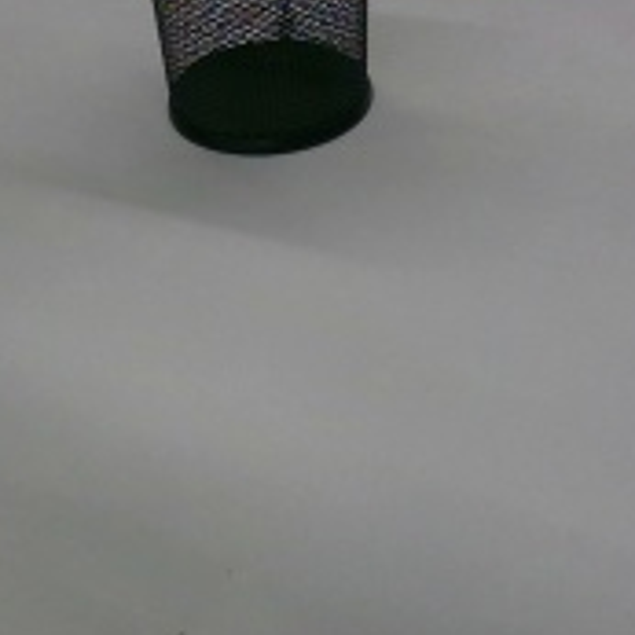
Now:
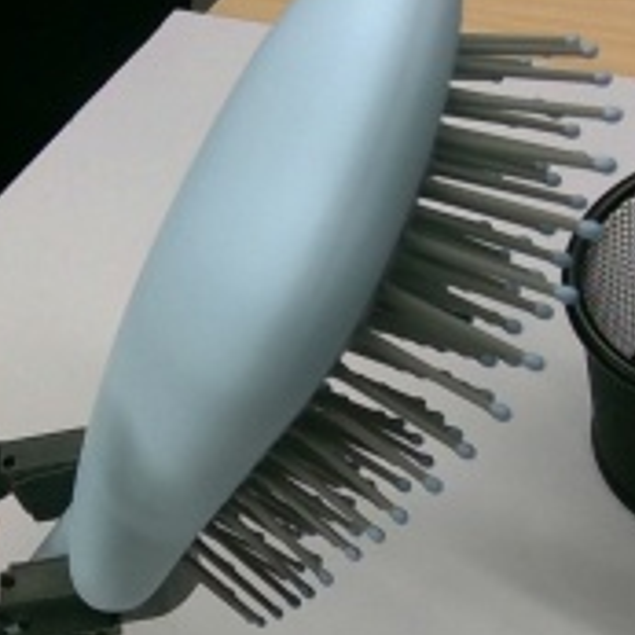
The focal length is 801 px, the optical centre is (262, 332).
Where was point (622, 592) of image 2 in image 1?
[175, 185]
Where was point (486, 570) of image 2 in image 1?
[59, 185]
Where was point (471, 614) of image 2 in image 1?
[39, 212]
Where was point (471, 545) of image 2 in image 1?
[50, 173]
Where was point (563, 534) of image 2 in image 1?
[133, 159]
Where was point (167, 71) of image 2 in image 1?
out of view
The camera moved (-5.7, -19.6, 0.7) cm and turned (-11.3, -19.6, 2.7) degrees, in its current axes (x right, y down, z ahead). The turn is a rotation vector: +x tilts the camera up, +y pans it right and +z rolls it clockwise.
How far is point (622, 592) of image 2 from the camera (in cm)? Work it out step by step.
In image 1: (175, 185)
Lens distortion: small
Corrected for the turn = (175, 185) rotated by (11.3, 19.6, -2.7) degrees = (445, 5)
Parallax in y = 5 - 592 = -587 px
Pixels from centre = 5 - 332 = -327 px
Depth = (focal length · move down - pixels from centre · move ahead) / parallax = (801 · (-19.6) - (-327) · 0.7) / (-587) = (-15699.6 - (-228.9)) / (-587) = -15470.7 / (-587) = 26.4 cm
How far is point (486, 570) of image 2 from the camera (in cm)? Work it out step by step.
In image 1: (59, 185)
Lens distortion: small
Corrected for the turn = (59, 185) rotated by (11.3, 19.6, -2.7) degrees = (324, 23)
Parallax in y = 23 - 570 = -547 px
Pixels from centre = 23 - 332 = -309 px
Depth = (focal length · move down - pixels from centre · move ahead) / parallax = (801 · (-19.6) - (-309) · 0.7) / (-547) = (-15699.6 - (-216.3)) / (-547) = -15483.3 / (-547) = 28.3 cm
